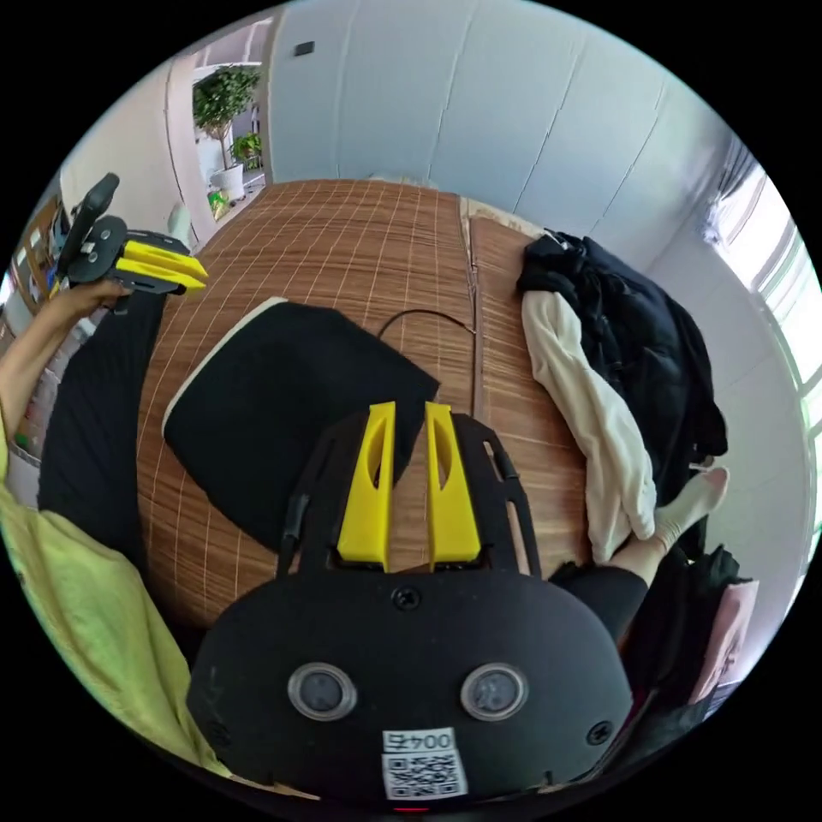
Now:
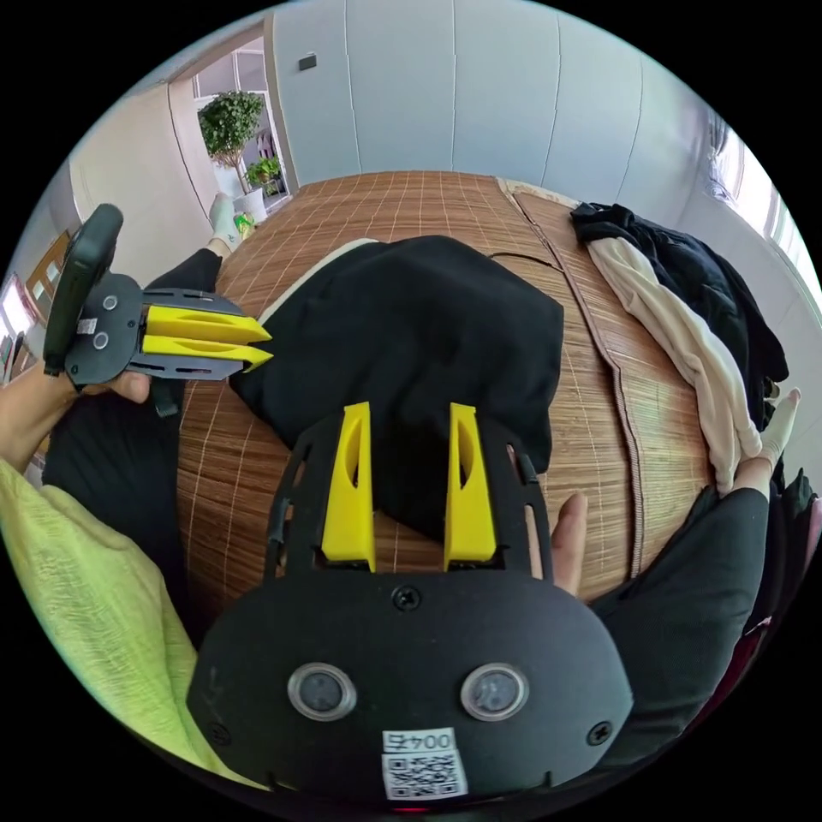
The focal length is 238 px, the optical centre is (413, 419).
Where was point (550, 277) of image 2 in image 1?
[456, 342]
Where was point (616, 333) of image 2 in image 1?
[506, 408]
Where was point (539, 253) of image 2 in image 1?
[459, 308]
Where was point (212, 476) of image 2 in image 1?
[162, 504]
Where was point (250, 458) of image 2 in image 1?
[186, 496]
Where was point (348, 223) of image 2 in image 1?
[286, 253]
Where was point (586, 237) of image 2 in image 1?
[525, 285]
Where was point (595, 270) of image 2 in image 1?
[518, 327]
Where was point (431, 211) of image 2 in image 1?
[369, 243]
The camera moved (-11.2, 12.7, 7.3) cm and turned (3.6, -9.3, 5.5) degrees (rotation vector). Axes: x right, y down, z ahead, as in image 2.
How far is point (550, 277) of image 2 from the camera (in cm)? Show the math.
In image 1: (456, 342)
Lens distortion: too large to triangulate
Depth by eye ≈ 34.6 cm
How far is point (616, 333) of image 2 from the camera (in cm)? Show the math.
In image 1: (506, 408)
Lens distortion: too large to triangulate
Depth by eye ≈ 29.2 cm
